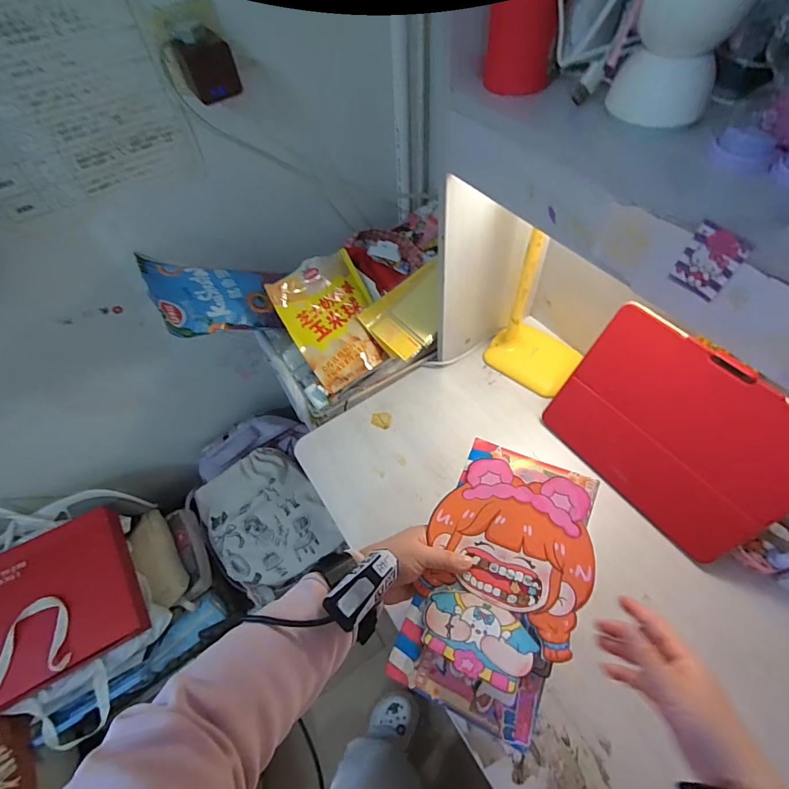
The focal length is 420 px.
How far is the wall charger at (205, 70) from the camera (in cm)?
55.4
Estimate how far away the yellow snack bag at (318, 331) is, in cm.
72.7
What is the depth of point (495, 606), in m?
0.411
